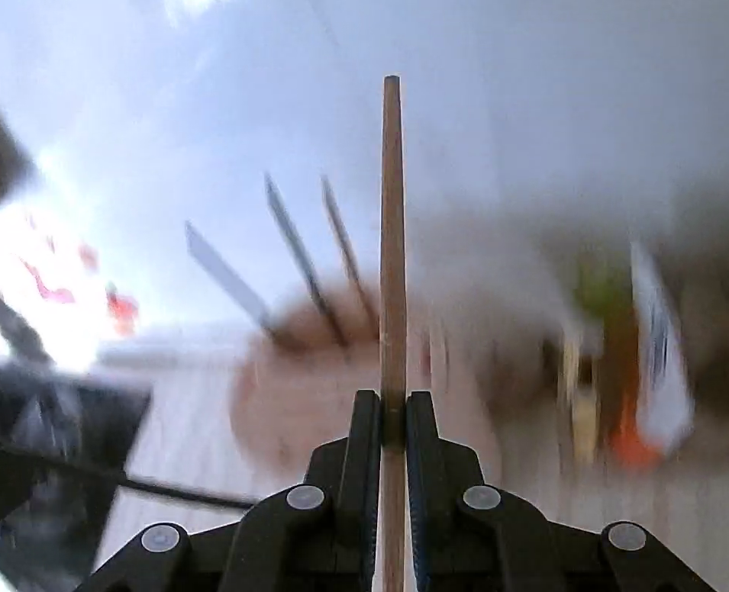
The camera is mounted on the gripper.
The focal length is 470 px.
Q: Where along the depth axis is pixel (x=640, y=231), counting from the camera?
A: 353 mm
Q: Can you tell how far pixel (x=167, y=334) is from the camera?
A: 713 mm
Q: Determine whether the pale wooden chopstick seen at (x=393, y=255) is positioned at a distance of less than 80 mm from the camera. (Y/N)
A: N
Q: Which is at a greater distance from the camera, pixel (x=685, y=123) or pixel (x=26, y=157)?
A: Pixel (x=26, y=157)
